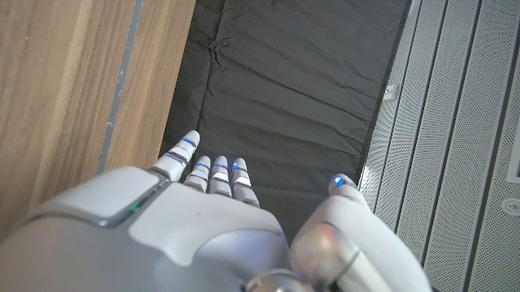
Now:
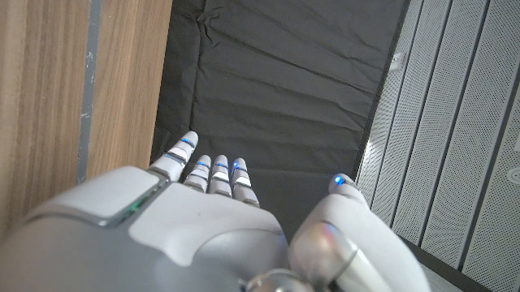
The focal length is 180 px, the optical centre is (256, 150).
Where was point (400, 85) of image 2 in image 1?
[395, 114]
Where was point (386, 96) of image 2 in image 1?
[381, 123]
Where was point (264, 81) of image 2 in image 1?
[266, 103]
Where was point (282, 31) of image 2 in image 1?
[284, 60]
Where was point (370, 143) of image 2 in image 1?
[367, 168]
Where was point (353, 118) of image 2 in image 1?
[350, 143]
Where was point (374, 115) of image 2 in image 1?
[370, 141]
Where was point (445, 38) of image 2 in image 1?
[434, 74]
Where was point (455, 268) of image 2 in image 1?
out of view
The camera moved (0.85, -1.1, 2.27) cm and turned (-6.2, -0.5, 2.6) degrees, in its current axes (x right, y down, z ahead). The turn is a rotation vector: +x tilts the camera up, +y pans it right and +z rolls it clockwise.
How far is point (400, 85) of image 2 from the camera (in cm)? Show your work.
Match in image 1: (395, 114)
Lens distortion: small
With the camera's turn undone = (395, 114) rotated by (6.2, 0.5, -2.6) degrees = (400, 86)
Shift in y = 86 - 85 = 1 px, too small to triangulate
Depth ≈ 144.4 cm
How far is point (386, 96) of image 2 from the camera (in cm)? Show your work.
Match in image 1: (381, 123)
Lens distortion: small
With the camera's turn undone = (381, 123) rotated by (6.2, 0.5, -2.6) degrees = (385, 97)
Shift in x = 385 - 386 = -1 px, too small to triangulate
Depth ≈ 154.8 cm
